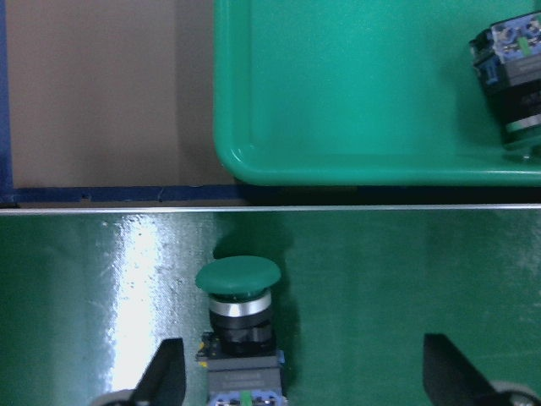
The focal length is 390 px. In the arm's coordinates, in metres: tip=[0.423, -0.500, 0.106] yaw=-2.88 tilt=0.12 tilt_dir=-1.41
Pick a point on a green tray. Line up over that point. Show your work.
Green tray: pixel (339, 92)
Where the gripper would land: (294, 317)
Error right in the image ≈ 0.036 m
Error up in the image ≈ 0.131 m
Image right, in the arm's axes = (cos(yaw), sin(yaw)) = (cos(-2.88), sin(-2.88)) = (-0.966, -0.259)
Image up, in the arm's axes = (-sin(yaw), cos(yaw)) = (0.259, -0.966)
Move = error right * image right + error up * image up = 0.036 * (-0.966, -0.259) + 0.131 * (0.259, -0.966) = (-0.001, -0.136) m
New position = tip + move = (0.423, -0.500) + (-0.001, -0.136) = (0.422, -0.636) m
Distance to move = sqrt((-0.001)^2 + (-0.136)^2) = 0.136 m
Lined up to begin with (within 0.02 m)? 0.136 >= 0.02, so no
